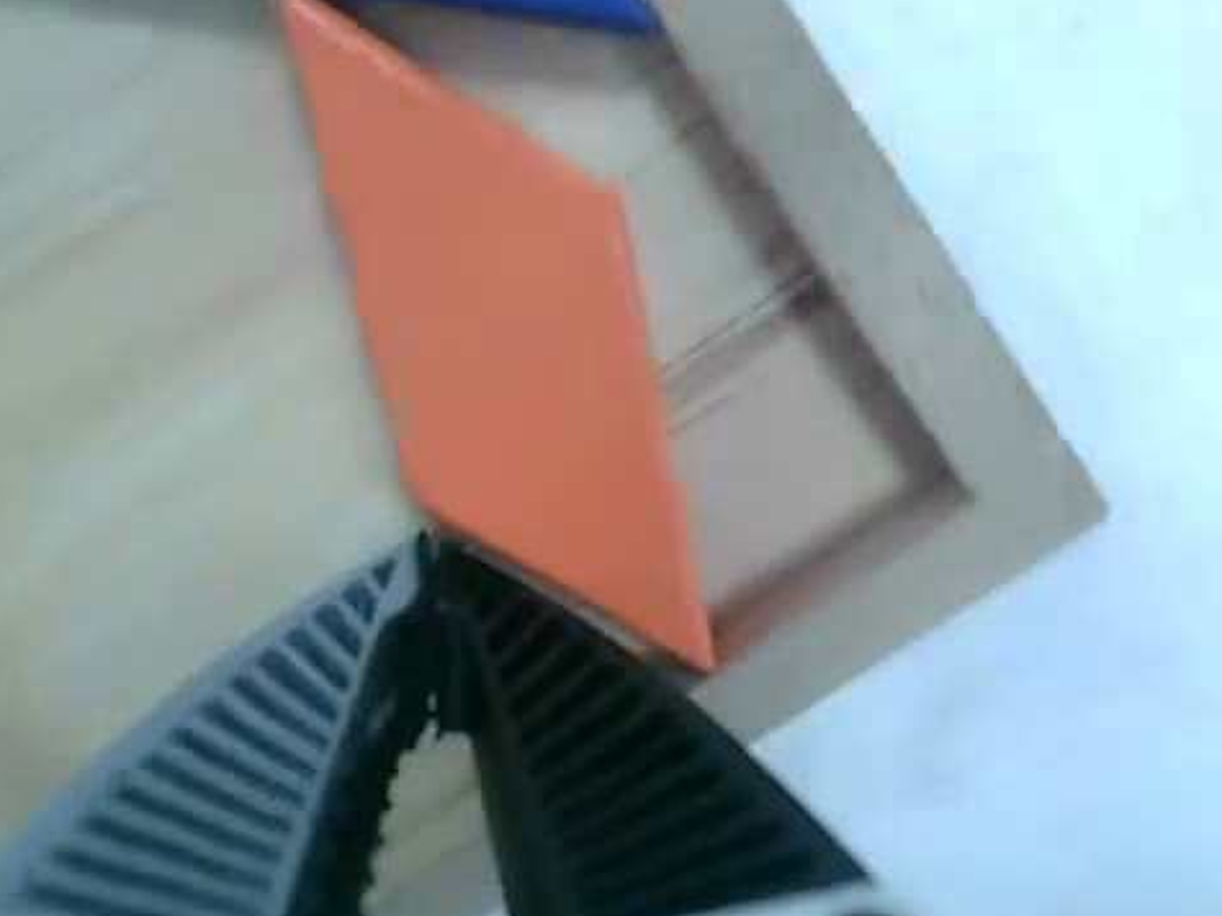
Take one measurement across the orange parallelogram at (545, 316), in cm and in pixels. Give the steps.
Real size ≈ 2.6 cm
Opposite edges: (371, 360), (641, 293)
Size in pixels = √((641 - 371)² + (360 - 293)²) = 278 px
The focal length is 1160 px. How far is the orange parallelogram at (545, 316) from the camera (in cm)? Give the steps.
Distance = focal length × real size / size in pixels = 1160 × 2.6 / 278 = 10.8 cm
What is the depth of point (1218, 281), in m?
0.108
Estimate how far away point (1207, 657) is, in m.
0.119
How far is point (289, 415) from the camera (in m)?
0.113
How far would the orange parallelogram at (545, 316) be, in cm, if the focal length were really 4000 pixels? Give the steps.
Distance = focal length × real size / size in pixels = 4000 × 2.6 / 278 = 37.4 cm
